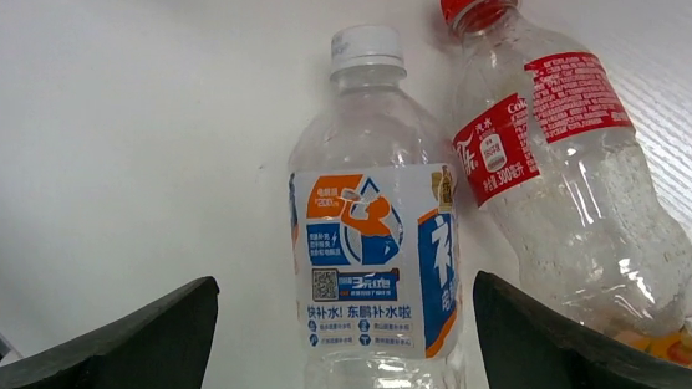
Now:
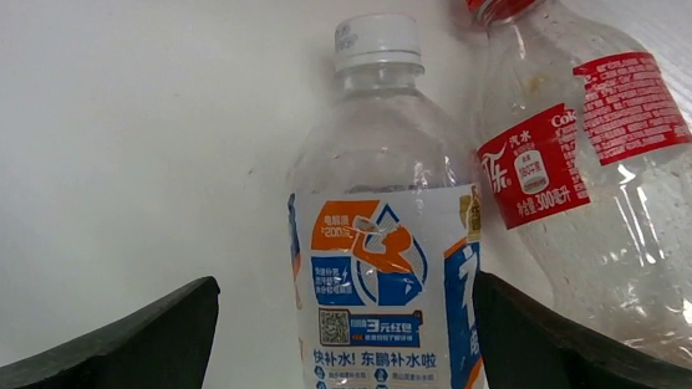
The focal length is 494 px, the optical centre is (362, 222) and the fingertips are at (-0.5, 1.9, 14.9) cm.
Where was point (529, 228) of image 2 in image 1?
[494, 202]
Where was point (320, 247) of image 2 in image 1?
[314, 215]
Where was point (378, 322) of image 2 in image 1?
[362, 279]
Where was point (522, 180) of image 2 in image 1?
[486, 161]
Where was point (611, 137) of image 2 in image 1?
[556, 119]
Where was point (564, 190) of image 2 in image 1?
[519, 166]
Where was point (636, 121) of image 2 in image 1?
[577, 106]
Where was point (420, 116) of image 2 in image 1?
[400, 108]
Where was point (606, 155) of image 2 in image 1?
[551, 135]
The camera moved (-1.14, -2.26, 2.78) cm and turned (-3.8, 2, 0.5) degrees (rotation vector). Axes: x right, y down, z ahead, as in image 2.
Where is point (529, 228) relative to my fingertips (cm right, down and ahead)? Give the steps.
Same point in image 1: (494, 202)
Lens distortion: small
Without the rotation = (494, 202) rotated by (3.8, -2, -0.5) degrees = (476, 168)
Disparity in y = 168 - 228 = -60 px
Pixels from centre = 168 - 222 = -54 px
Depth = (focal length * move down - pixels from centre * move ahead) / disparity = (494 * (-2.26) - (-54) * 2.78) / (-60) = (-1116.44 - (-150.12)) / (-60) = -966.32 / (-60) = 16.1 cm
Right of the camera = (x - centre x) * depth / focal length = (529 - 362) * 16.1 / 494 = 5.4 cm
Down from the camera = (y - centre y) * depth / focal length = (228 - 222) * 16.1 / 494 = 0.2 cm
Offset = (right, down, depth) - fingertips = (5.4, 0.2, 16.1) - (-0.5, 1.9, 14.9) = (5.9, -1.7, 1.2) cm
Is that point where the fingertips would close? no
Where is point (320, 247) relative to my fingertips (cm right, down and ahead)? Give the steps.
Same point in image 1: (314, 215)
Lens distortion: small
Without the rotation = (314, 215) rotated by (3.8, -2, -0.5) degrees = (296, 183)
Disparity in y = 183 - 247 = -64 px
Pixels from centre = 183 - 222 = -39 px
Depth = (focal length * move down - pixels from centre * move ahead) / disparity = (494 * (-2.26) - (-39) * 2.78) / (-64) = (-1116.44 - (-108.42)) / (-64) = -1008.02 / (-64) = 15.8 cm
Right of the camera = (x - centre x) * depth / focal length = (320 - 362) * 15.8 / 494 = -1.3 cm
Down from the camera = (y - centre y) * depth / focal length = (247 - 222) * 15.8 / 494 = 0.8 cm
Offset = (right, down, depth) - fingertips = (-1.3, 0.8, 15.8) - (-0.5, 1.9, 14.9) = (-0.8, -1.1, 0.9) cm
Is that point where the fingertips would close? maybe
